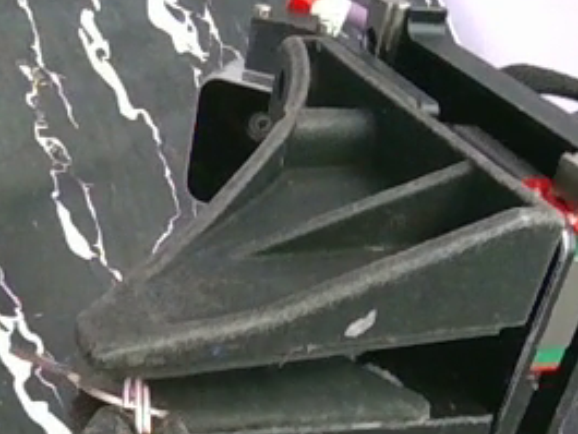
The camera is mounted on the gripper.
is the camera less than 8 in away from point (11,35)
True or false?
false
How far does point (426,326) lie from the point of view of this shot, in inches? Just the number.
6.5
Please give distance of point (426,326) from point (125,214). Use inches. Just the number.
10.4
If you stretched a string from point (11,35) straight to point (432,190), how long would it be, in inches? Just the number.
10.4
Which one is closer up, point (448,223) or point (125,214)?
point (448,223)
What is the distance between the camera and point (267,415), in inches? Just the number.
6.4
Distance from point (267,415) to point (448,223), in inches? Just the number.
2.0
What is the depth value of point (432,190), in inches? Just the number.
7.0
